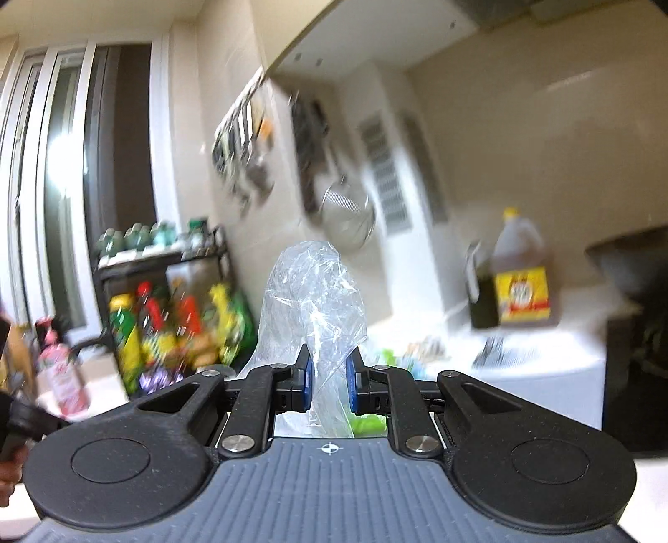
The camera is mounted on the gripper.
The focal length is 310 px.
1. The spot at pixel (543, 206) is how far from the camera? (in inches) Write numbers in words.
twenty-three inches
2. Where along the depth axis is the spot at pixel (205, 169), counting from the camera? (in inches) Write numbers in words.
forty-two inches
3. Roughly how far is the spot at pixel (378, 149) from the spot at pixel (559, 402) in the actual scene? (in inches) Write numbers in words.
twenty-six inches
4. Camera distance of the spot at pixel (559, 402)? (in inches) Write numbers in words.
eleven inches
